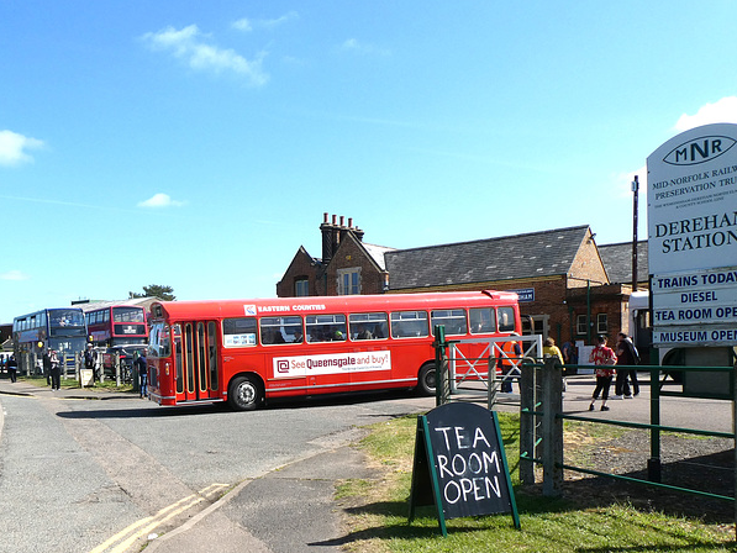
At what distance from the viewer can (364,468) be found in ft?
30.5

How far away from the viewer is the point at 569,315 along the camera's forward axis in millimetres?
34426

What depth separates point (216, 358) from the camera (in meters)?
18.5

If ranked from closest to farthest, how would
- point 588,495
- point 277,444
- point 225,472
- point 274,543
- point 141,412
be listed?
point 274,543 → point 588,495 → point 225,472 → point 277,444 → point 141,412

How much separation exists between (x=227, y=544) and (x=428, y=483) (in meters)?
1.83

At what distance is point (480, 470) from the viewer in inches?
245

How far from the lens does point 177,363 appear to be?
18029 millimetres

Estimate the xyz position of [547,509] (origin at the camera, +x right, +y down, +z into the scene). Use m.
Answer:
(1.69, 2.20, 6.62)

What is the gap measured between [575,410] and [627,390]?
316cm

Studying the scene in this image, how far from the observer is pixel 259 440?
12698 millimetres

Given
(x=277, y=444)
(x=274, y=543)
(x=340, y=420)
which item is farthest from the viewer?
(x=340, y=420)

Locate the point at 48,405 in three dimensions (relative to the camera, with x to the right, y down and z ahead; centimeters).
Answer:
(-1023, 413, 2245)

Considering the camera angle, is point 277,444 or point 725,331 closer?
point 725,331

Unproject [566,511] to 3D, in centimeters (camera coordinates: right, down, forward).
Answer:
(184, 219, 653)

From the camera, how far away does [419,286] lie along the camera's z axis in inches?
1660

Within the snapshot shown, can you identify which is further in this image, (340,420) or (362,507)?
(340,420)

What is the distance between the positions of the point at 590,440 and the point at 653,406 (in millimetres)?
3012

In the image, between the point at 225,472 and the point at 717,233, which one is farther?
the point at 225,472

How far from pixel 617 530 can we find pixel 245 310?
14222 mm

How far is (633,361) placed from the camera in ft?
53.4

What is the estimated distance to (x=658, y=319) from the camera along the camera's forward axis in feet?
25.9

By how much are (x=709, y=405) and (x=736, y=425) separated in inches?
432

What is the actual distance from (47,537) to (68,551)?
0.61 meters
